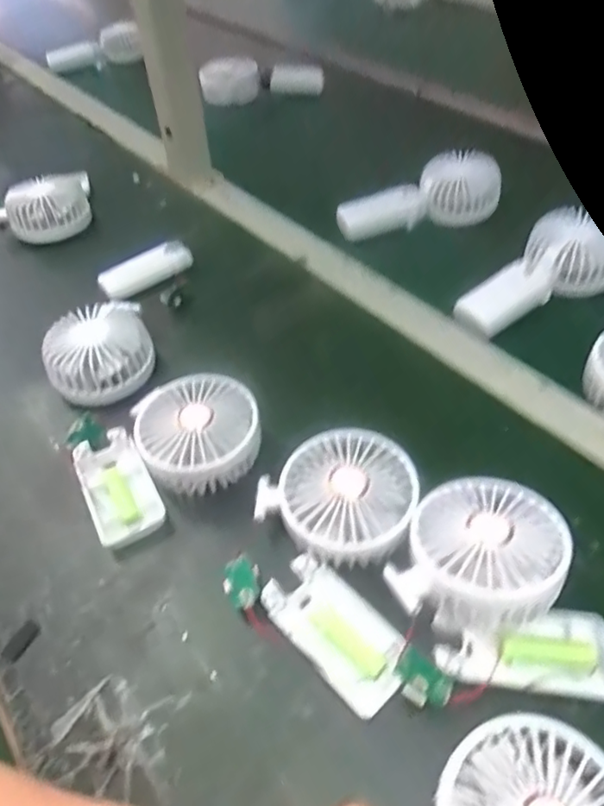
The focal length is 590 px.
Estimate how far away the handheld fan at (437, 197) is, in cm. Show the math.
Endpoints: (336, 209), (501, 187)
Physical span ≈ 17.9 cm
Span in the image = sqrt((501 - 336)^2 + (209 - 187)^2) = 166 px
Distance = focal length * physical span / span in the image = 590 * 17.9 / 166 = 63.6 cm
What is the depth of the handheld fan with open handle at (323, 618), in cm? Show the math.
Endpoints: (376, 432), (352, 712)
Physical span ≈ 17.4 cm
Span in the image = sqrt((376 - 352)^2 + (712 - 432)^2) = 281 px
Distance = focal length * physical span / span in the image = 590 * 17.4 / 281 = 36.5 cm
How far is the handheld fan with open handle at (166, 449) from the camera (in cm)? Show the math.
Endpoints: (86, 502), (256, 399)
Physical span ≈ 14.2 cm
Span in the image = sqrt((256 - 86)^2 + (502 - 399)^2) = 199 px
Distance = focal length * physical span / span in the image = 590 * 14.2 / 199 = 42.1 cm
